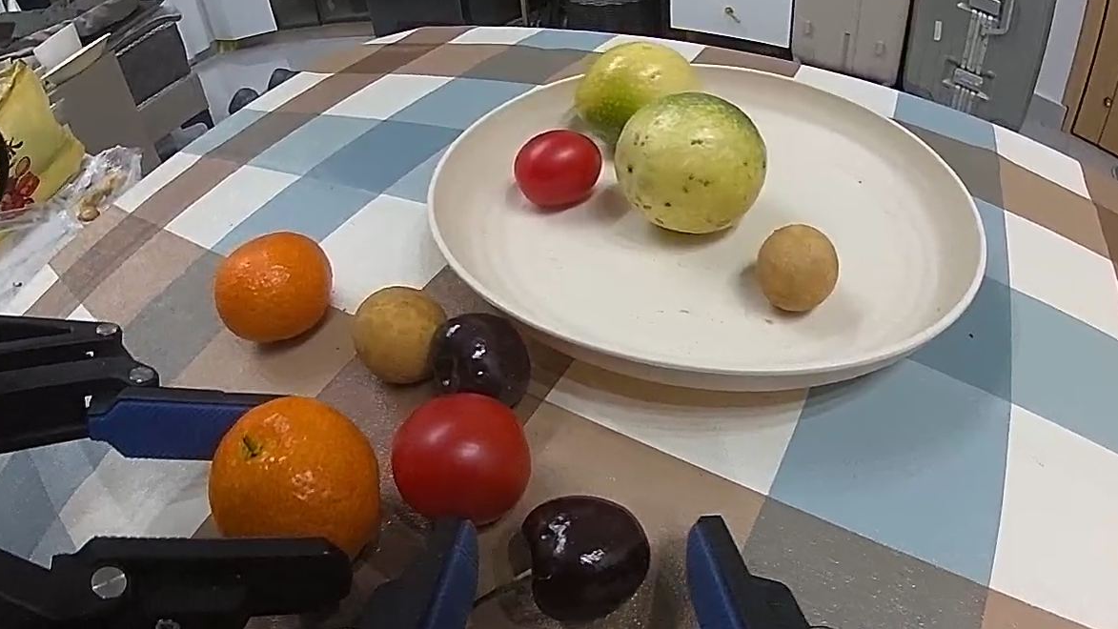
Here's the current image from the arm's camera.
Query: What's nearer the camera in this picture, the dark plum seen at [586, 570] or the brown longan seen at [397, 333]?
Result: That's the dark plum.
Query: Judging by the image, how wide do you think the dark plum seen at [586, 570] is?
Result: I'd put it at 2.7 centimeters.
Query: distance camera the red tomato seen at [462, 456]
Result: It's about 13.0 centimeters away.
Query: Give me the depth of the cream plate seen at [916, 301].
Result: 18.2 centimeters, roughly.
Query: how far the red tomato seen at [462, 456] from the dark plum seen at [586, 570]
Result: 3.7 centimeters
